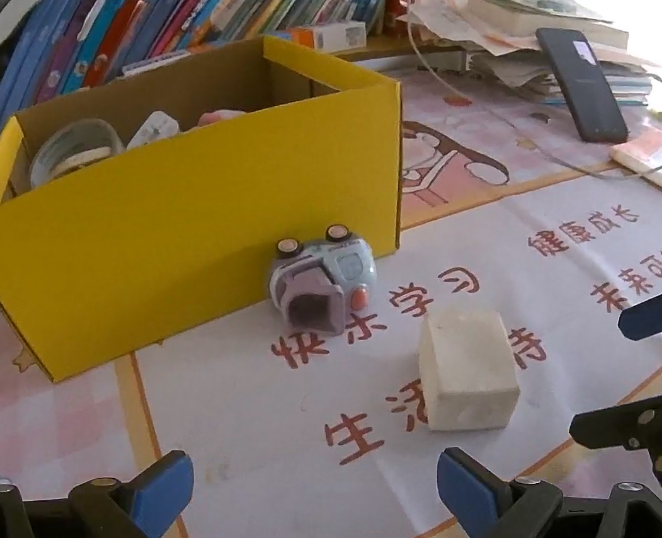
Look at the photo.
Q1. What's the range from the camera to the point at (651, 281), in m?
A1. 0.286

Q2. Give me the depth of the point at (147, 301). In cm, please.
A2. 24.4

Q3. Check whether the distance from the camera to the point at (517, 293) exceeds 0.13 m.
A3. Yes.

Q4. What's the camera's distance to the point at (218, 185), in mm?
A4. 227

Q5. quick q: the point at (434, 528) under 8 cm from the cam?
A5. No.

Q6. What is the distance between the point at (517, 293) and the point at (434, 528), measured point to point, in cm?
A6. 16.2

